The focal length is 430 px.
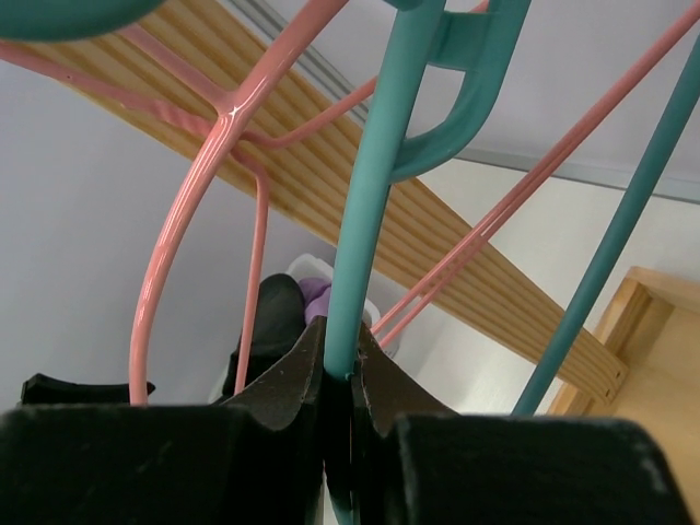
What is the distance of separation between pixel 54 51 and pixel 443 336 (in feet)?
1.883

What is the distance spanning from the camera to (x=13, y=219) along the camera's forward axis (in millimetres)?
592

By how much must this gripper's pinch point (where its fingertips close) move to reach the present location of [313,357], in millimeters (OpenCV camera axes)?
(-5, 2, -45)

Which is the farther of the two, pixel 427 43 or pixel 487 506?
pixel 427 43

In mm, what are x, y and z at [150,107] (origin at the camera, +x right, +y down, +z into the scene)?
(-58, -46, 123)

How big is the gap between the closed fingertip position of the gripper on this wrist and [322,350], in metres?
0.038

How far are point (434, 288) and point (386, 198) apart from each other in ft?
0.485

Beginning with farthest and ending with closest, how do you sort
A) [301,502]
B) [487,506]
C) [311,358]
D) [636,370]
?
1. [636,370]
2. [311,358]
3. [301,502]
4. [487,506]

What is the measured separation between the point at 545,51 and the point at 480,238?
1.037 feet

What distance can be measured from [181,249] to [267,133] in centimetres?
64.3

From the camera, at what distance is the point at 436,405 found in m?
0.078

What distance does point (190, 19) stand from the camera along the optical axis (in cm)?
12.2

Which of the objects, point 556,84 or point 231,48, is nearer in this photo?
point 231,48

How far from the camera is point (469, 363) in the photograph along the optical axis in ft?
1.888

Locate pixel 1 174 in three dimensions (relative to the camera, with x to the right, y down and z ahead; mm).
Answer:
(-468, -123, 570)

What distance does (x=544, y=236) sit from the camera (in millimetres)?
575

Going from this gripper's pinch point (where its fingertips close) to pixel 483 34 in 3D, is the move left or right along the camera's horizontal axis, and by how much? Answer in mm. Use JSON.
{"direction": "right", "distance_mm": 29}

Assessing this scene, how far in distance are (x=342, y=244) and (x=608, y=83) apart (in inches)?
17.63

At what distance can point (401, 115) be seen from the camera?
3.09 inches

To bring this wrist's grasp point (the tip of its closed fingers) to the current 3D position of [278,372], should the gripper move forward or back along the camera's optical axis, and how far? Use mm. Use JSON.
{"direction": "back", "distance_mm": 55}

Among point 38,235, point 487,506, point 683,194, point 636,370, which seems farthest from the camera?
point 38,235

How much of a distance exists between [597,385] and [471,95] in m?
0.414

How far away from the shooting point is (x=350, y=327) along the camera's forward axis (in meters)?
0.095

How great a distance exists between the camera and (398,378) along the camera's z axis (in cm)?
9.1

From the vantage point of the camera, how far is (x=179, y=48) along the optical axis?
123mm

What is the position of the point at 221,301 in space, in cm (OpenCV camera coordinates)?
(-24.3, 6.6, 81.0)

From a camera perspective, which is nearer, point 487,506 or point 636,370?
point 487,506
